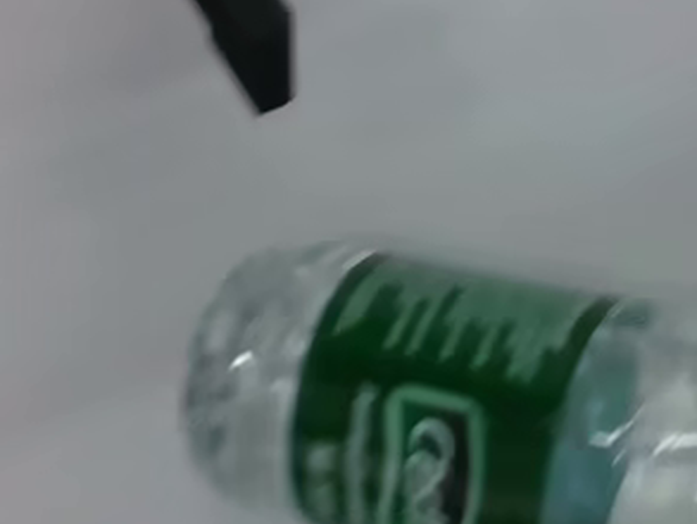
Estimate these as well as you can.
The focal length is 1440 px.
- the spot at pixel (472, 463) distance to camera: 26.3 cm
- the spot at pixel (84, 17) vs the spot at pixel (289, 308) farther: the spot at pixel (84, 17)
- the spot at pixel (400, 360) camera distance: 27.0 cm
